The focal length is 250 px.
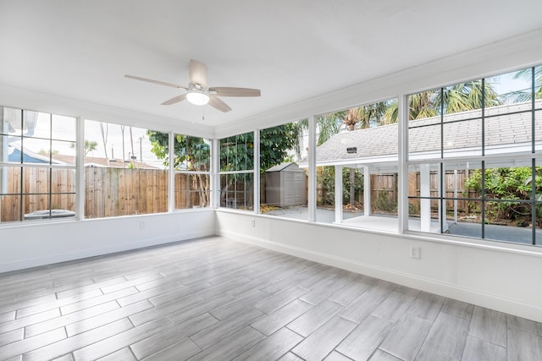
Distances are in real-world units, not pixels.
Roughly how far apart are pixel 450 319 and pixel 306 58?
2794 mm

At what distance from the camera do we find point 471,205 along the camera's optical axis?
262cm

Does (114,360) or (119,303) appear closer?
(114,360)

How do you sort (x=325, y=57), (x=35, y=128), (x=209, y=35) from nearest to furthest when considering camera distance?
(x=209, y=35) → (x=325, y=57) → (x=35, y=128)

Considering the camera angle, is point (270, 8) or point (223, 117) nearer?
point (270, 8)

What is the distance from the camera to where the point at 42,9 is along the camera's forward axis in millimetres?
1828

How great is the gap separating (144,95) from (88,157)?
5.16 ft

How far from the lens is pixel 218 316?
7.34 ft

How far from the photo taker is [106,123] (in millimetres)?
4316

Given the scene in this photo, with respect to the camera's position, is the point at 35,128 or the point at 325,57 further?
the point at 35,128

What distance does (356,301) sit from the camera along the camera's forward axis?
252cm

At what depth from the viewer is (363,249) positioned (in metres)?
3.25

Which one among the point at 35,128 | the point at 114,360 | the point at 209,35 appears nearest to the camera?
the point at 114,360

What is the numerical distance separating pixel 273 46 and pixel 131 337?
2749 millimetres

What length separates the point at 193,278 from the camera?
3.10 metres

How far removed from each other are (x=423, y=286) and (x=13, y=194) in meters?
5.46

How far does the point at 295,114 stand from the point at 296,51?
171cm

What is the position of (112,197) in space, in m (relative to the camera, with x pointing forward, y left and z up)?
(4.45, 2.83, -0.30)

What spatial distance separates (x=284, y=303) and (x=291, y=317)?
25 cm

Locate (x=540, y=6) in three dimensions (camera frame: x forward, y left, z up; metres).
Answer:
(1.81, -1.96, 1.27)

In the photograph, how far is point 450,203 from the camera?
274cm

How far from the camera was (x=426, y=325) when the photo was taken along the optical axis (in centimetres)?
210

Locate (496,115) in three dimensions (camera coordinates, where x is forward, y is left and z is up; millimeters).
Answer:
(2482, -2249, 650)
